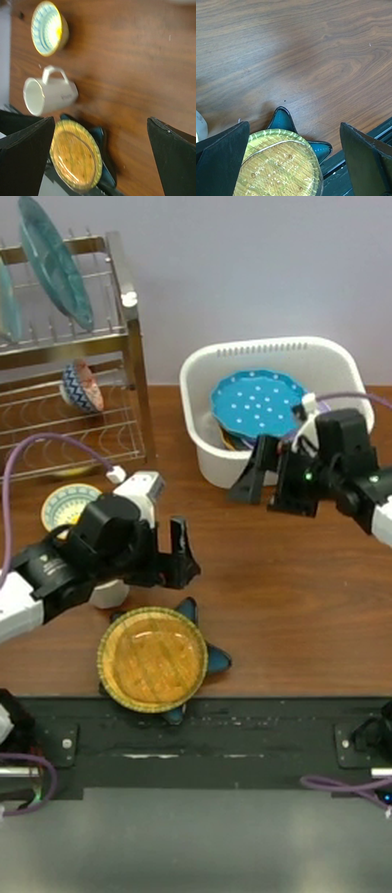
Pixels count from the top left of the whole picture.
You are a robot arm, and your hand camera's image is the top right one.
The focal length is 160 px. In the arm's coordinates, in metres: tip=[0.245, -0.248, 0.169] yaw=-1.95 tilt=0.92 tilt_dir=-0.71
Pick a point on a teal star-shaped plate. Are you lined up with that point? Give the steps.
Teal star-shaped plate: pixel (280, 119)
Where the gripper would land if lowered straight down: (263, 113)
Gap right in the image: about 0.021 m
Gap up in the image: about -0.008 m
Image right, in the arm's axes = (cos(yaw), sin(yaw)) = (cos(-1.95), sin(-1.95)) = (-0.370, -0.929)
Image up, in the arm's axes = (-sin(yaw), cos(yaw)) = (0.929, -0.370)
Move = gap right * image right + gap up * image up = 0.021 * (-0.370, -0.929) + (-0.008) * (0.929, -0.370) = (-0.015, -0.017) m
Target = tip + move = (0.245, -0.248) + (-0.015, -0.017) = (0.230, -0.265) m
Length of the move = sqrt((-0.015)^2 + (-0.017)^2) = 0.023 m
Lined up (within 0.02 m)? 0.023 >= 0.02, so no
